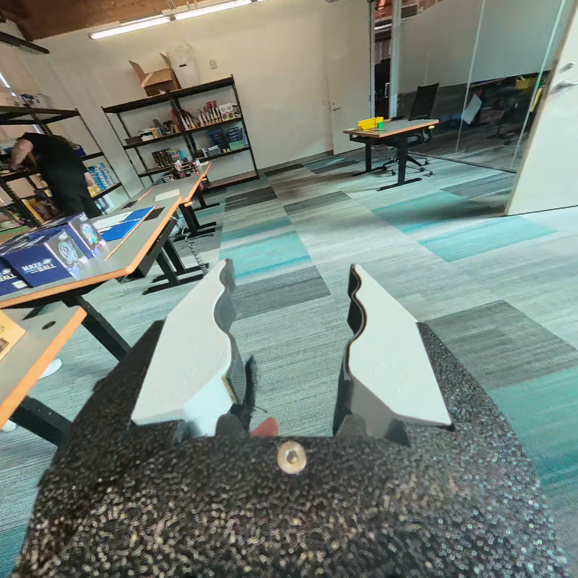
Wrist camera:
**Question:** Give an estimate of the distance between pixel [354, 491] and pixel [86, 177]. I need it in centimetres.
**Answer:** about 527.0 centimetres

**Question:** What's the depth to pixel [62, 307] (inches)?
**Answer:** about 97.9 inches

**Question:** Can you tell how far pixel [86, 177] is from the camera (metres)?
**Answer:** about 3.826 metres

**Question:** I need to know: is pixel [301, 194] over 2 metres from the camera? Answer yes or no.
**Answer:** yes

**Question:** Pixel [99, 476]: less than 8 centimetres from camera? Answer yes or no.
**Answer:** yes

